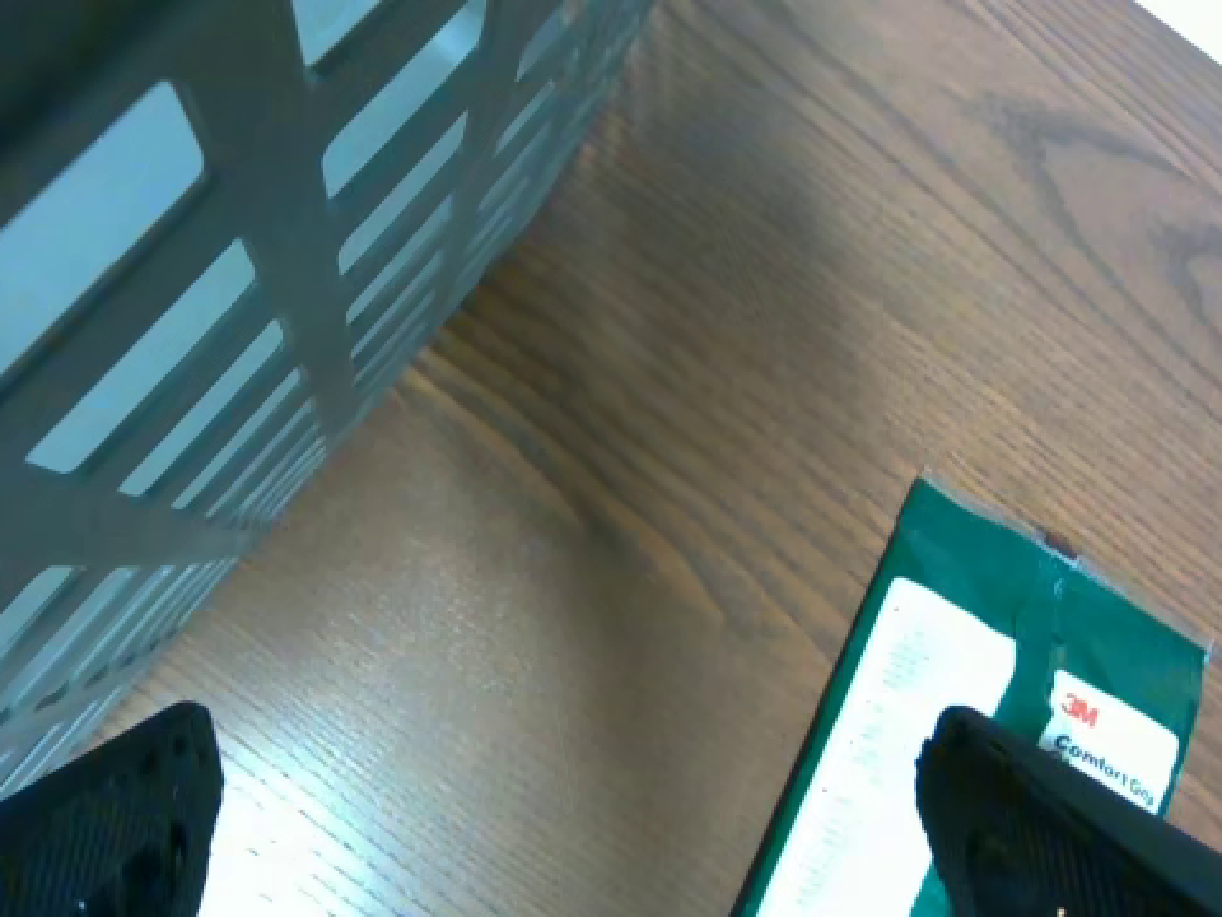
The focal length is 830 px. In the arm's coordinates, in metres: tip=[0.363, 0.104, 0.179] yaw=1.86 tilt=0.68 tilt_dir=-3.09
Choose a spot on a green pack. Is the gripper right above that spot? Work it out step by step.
Green pack: pixel (996, 632)
Where the gripper would land: (453, 672)
Offset right in the image ≈ 0.197 m
Offset up in the image ≈ 0.014 m
Image right, in the arm's axes = (cos(yaw), sin(yaw)) = (cos(1.86), sin(1.86)) = (-0.285, 0.958)
Image up, in the arm's axes = (-sin(yaw), cos(yaw)) = (-0.958, -0.285)
Move = offset right × image right + offset up × image up = 0.197 × (-0.285, 0.958) + 0.014 × (-0.958, -0.285) = (-0.070, 0.185) m
Goal = tip + move = (0.363, 0.104) + (-0.070, 0.185) = (0.293, 0.289) m
Length of the move = √((-0.070)² + 0.185²) = 0.198 m
Lined up (within 0.02 m)? 0.198 ≥ 0.02, so no
